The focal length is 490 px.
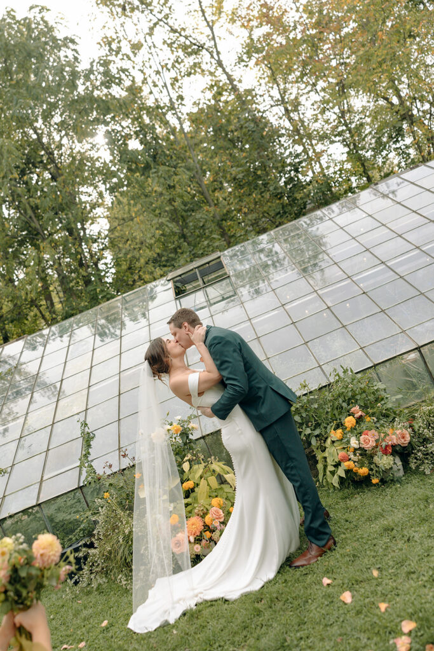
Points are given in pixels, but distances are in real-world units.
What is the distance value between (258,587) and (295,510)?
71 cm

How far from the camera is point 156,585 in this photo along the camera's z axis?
3.86m

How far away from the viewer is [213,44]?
16.5 m

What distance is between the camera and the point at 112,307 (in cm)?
942

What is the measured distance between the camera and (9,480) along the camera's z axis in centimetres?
634

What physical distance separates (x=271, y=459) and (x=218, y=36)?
16374 mm

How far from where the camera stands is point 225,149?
17.0 metres

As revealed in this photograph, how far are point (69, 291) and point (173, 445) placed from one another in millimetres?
12275

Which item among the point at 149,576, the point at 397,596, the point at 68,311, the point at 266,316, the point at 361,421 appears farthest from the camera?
the point at 68,311

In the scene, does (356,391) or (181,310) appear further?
(356,391)

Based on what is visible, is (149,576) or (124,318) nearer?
(149,576)

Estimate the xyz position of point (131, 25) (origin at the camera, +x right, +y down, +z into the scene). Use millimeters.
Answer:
(-2606, -9188, 15039)

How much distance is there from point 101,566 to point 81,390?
2.92 m

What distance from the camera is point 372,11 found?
1512cm

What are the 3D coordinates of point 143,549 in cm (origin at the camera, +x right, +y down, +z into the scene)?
(-59, 181, 397)

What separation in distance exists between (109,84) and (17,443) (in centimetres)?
1241

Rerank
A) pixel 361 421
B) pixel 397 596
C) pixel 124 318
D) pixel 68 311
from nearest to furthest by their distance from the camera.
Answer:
pixel 397 596, pixel 361 421, pixel 124 318, pixel 68 311

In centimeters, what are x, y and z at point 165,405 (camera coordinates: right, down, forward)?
(-67, 105, 644)

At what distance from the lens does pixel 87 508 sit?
571 cm

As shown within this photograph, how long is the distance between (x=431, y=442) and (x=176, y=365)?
2480mm

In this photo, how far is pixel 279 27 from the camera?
1564 cm

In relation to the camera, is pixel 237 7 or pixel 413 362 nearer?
pixel 413 362

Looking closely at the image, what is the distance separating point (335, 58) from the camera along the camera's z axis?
639 inches
